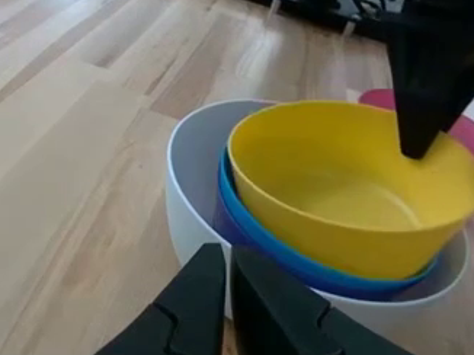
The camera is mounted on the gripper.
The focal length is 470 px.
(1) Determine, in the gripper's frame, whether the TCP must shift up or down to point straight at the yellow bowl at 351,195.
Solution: Down.
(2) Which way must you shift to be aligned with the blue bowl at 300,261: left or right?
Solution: Right.
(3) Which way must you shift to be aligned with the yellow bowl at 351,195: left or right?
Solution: Right.
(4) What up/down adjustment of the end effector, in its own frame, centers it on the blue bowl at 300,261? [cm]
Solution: Down 3.9 centimetres.
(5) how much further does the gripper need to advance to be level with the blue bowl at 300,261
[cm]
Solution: 8.0 centimetres.
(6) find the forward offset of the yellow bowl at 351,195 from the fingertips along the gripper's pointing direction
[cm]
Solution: 16.7 centimetres.
